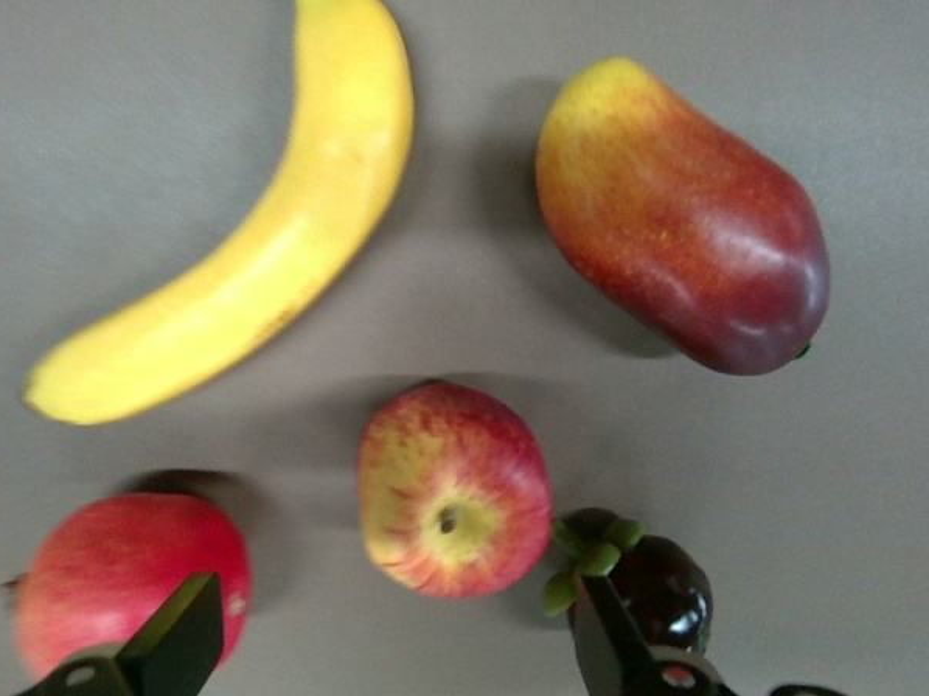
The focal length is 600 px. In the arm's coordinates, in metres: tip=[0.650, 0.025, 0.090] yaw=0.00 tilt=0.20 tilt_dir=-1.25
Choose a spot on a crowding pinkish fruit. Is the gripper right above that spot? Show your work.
Crowding pinkish fruit: at (121, 574)
Spot straight below the gripper: (398, 544)
Offset right in the picture ≈ -0.091 m
Offset up in the picture ≈ -0.008 m
Picture right, in the arm's axes = (cos(yaw), sin(yaw)) = (cos(0.00), sin(0.00)) = (1.000, 0.000)
Picture up, in the arm's axes = (-sin(yaw), cos(yaw)) = (0.000, 1.000)
Move = offset right * picture right + offset up * picture up = -0.091 * (1.000, 0.000) + (-0.008) * (0.000, 1.000) = (-0.091, -0.008) m
Target = tip + move = (0.650, 0.025) + (-0.091, -0.008) = (0.559, 0.017) m
Distance to move = sqrt((-0.091)^2 + (-0.008)^2) = 0.091 m
Lined up (within 0.02 m)? 0.091 >= 0.02, so no
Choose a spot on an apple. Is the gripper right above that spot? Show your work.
Apple: at (454, 490)
Spot straight below the gripper: (398, 544)
Offset right in the picture ≈ 0.019 m
Offset up in the picture ≈ 0.017 m
Picture right, in the arm's axes = (cos(yaw), sin(yaw)) = (cos(0.00), sin(0.00)) = (1.000, 0.000)
Picture up, in the arm's axes = (-sin(yaw), cos(yaw)) = (0.000, 1.000)
Move = offset right * picture right + offset up * picture up = 0.019 * (1.000, 0.000) + 0.017 * (0.000, 1.000) = (0.019, 0.017) m
Target = tip + move = (0.650, 0.025) + (0.019, 0.017) = (0.669, 0.042) m
Distance to move = sqrt(0.019^2 + 0.017^2) = 0.025 m
Lined up (within 0.02 m)? 0.025 >= 0.02, so no
